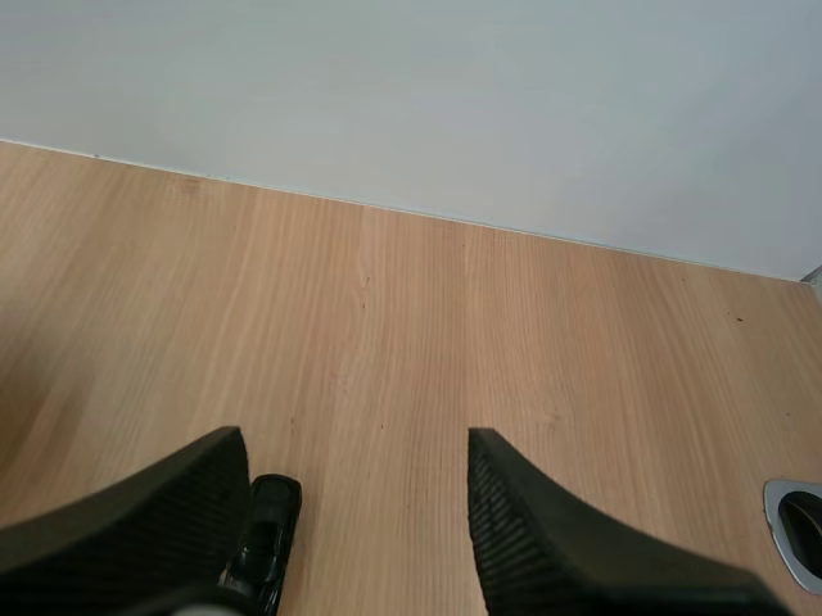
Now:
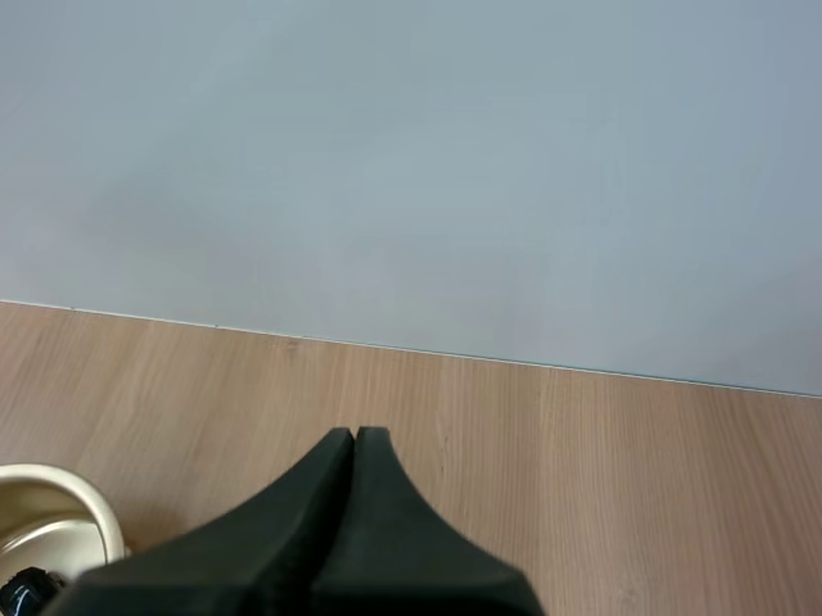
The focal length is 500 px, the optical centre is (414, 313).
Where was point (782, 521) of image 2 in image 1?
[685, 359]
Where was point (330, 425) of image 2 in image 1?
[236, 260]
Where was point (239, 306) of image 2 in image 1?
[129, 121]
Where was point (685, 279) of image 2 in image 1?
[617, 90]
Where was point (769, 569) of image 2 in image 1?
[676, 396]
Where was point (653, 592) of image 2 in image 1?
[577, 417]
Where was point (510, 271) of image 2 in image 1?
[449, 71]
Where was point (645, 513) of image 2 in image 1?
[568, 351]
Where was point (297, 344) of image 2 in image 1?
[198, 182]
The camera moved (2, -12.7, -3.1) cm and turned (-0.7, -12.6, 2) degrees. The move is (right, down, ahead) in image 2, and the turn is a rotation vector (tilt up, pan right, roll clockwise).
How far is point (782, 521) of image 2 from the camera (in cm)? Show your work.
Match in image 1: (685, 359)
Lens distortion: small
With the camera's turn undone = (685, 359) rotated by (0.7, 12.6, -2) degrees = (851, 347)
Parallax in y = 347 - 521 = -174 px
Pixels from centre = 347 - 313 = 34 px
Depth = (focal length * move down - pixels from centre * move ahead) / parallax = (500 * (-12.7) - 34 * (-3.1)) / (-174) = (-6350 - (-105.4)) / (-174) = -6244.6 / (-174) = 35.9 cm
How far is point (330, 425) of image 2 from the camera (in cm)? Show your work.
Match in image 1: (236, 260)
Lens distortion: small
With the camera's turn undone = (236, 260) rotated by (0.7, 12.6, -2) degrees = (351, 261)
Parallax in y = 261 - 425 = -164 px
Pixels from centre = 261 - 313 = -52 px
Depth = (focal length * move down - pixels from centre * move ahead) / parallax = (500 * (-12.7) - (-52) * (-3.1)) / (-164) = (-6350 - 161.2) / (-164) = -6511.2 / (-164) = 39.7 cm
